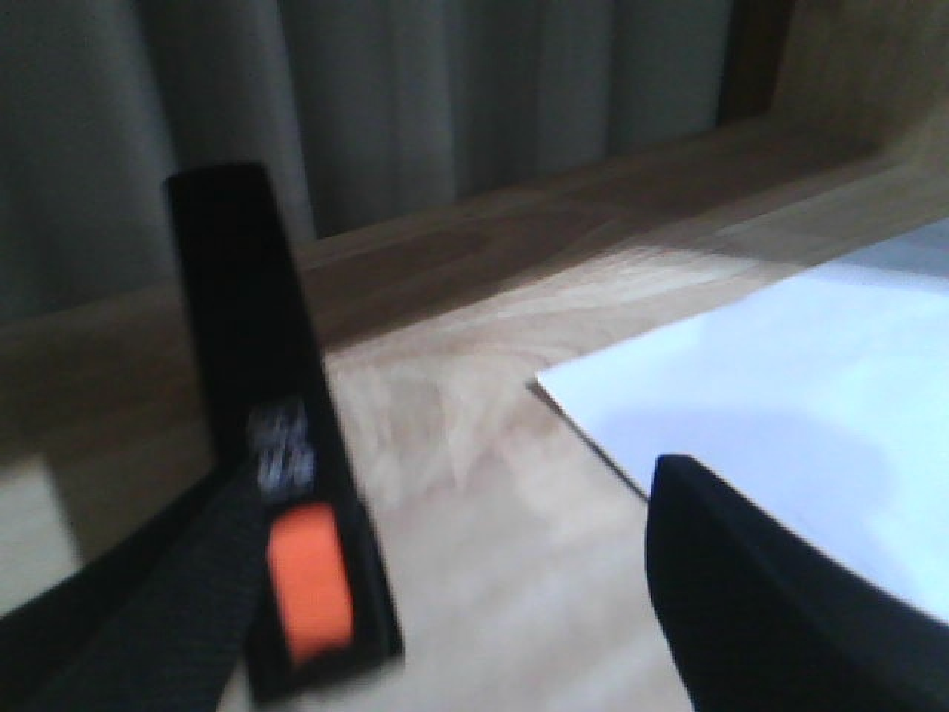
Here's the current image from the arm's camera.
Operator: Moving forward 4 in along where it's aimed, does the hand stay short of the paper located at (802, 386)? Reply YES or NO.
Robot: YES
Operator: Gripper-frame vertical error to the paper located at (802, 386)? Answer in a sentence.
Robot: The up/down move of the end effector in its own frame that lines it up with the paper located at (802, 386) is 2.4 in down.
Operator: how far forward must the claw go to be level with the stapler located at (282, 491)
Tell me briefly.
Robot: 2.9 in more.
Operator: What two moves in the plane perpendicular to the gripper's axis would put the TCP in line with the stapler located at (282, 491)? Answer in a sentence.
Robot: It's 1.9 in left and 1.9 in down in the gripper's frame.
